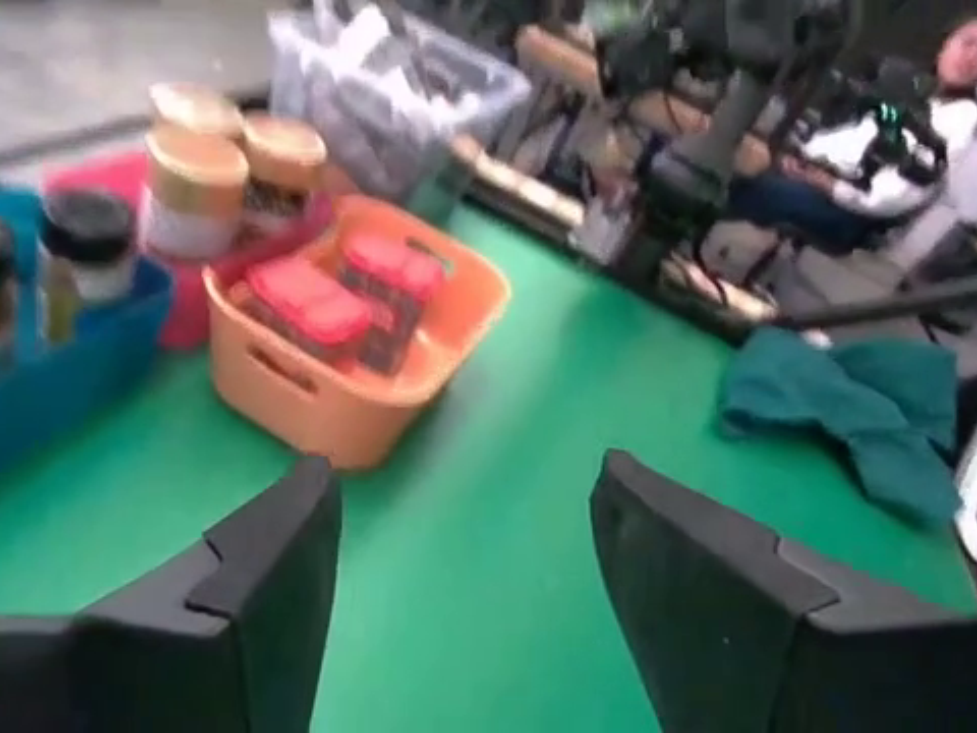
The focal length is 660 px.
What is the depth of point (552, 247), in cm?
77.4
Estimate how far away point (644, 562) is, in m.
0.086
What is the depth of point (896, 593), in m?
0.062
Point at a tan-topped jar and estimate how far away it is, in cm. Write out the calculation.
Pixel: (196, 186)
Opposite edges: (189, 259), (199, 136)
Size in the image = sqrt((199 - 189)^2 + (259 - 136)^2) = 123 px
Real size: about 7.9 cm
Depth = focal length * real size / size in the image = 660 * 7.9 / 123 = 42.4 cm
